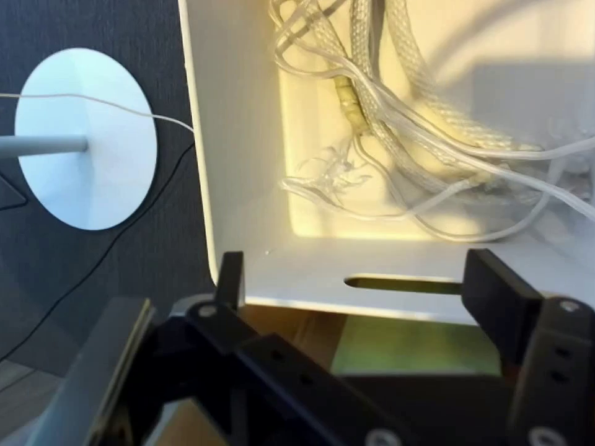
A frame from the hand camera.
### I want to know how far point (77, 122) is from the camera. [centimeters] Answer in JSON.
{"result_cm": 139.2}

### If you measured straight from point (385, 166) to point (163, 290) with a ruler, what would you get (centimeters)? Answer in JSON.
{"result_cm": 110.5}

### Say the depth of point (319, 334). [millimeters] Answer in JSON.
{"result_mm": 366}

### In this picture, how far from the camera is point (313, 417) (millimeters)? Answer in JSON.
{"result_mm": 76}

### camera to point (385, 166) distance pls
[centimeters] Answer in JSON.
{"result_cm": 44.1}

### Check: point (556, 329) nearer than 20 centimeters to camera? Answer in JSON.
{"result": true}

